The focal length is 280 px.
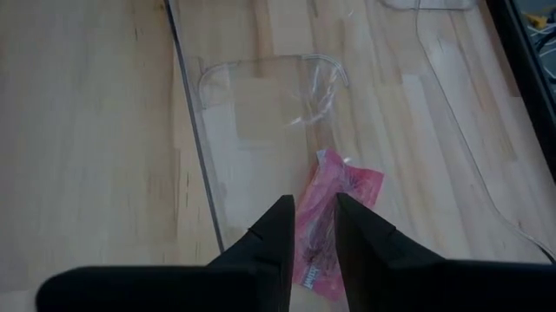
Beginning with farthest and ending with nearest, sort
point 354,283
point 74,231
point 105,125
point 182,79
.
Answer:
point 182,79, point 105,125, point 74,231, point 354,283

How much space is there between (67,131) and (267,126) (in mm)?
155

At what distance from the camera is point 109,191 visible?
0.21 metres

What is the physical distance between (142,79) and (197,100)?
1.93 inches

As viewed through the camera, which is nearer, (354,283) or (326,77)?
(354,283)

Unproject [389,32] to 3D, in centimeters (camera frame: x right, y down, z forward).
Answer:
(12.1, -14.0, 31.2)

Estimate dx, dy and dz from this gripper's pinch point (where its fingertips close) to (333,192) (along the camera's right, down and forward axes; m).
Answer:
(0.035, 0.011, 0.134)

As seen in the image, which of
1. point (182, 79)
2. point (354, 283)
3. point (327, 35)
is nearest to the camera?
point (354, 283)

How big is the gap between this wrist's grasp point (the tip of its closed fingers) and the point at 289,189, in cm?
12.8

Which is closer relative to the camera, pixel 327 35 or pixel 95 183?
pixel 95 183

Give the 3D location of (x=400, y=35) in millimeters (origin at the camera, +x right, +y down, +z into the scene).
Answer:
(135, -137, 314)

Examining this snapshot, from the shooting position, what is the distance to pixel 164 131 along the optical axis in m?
0.23

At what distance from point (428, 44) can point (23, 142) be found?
393 millimetres

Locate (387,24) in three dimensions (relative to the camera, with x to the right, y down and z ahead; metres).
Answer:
(0.119, -0.149, 0.315)

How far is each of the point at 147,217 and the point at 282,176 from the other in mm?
109

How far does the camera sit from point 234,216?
0.730ft

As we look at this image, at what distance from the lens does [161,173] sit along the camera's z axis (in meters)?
0.22

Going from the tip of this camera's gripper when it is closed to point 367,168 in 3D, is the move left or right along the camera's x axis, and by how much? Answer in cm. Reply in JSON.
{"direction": "right", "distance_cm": 6.8}

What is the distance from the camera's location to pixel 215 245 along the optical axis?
0.700ft

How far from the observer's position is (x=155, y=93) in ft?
0.78

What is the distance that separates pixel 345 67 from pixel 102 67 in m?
0.22

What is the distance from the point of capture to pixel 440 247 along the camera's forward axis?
25.2 centimetres

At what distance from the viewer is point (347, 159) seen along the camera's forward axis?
0.26 metres

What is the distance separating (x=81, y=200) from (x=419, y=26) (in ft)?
1.23

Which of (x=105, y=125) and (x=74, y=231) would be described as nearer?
(x=74, y=231)

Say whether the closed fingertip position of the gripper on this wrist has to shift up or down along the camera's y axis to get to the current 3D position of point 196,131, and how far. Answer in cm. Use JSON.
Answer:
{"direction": "up", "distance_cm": 4.1}

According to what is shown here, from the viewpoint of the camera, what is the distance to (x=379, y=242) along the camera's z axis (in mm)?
67
